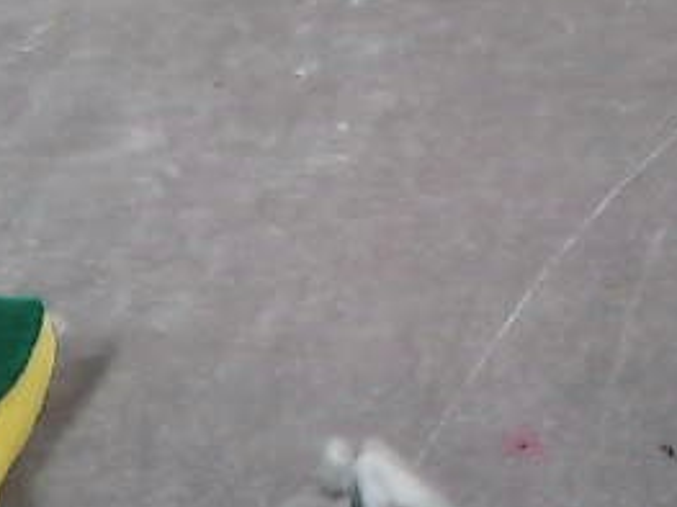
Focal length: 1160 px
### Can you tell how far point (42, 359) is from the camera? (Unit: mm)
338 mm.

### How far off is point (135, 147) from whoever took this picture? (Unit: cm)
48.6 cm.

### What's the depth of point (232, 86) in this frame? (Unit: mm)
524 mm.

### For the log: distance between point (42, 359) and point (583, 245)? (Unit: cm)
17.6 cm.

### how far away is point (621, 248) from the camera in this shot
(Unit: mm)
380 mm.

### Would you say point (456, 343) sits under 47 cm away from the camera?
Yes.

